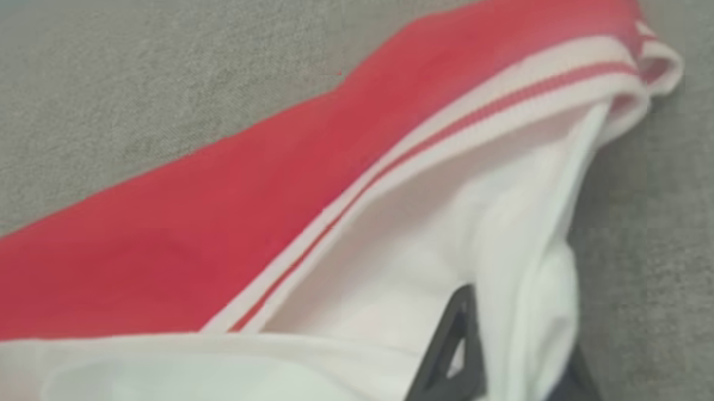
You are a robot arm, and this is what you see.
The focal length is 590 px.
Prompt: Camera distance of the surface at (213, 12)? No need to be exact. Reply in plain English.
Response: From where the picture was taken, the surface at (213, 12) is about 24 cm away.

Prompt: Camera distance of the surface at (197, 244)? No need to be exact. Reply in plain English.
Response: From where the picture was taken, the surface at (197, 244) is about 15 cm away.

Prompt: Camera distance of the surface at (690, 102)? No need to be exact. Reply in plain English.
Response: From where the picture was taken, the surface at (690, 102) is about 11 cm away.

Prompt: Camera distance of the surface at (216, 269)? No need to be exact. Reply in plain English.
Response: From where the picture was taken, the surface at (216, 269) is about 14 cm away.

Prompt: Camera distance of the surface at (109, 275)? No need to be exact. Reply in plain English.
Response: From where the picture was taken, the surface at (109, 275) is about 17 cm away.

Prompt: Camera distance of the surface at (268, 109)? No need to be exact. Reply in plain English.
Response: From where the picture was taken, the surface at (268, 109) is about 18 cm away.

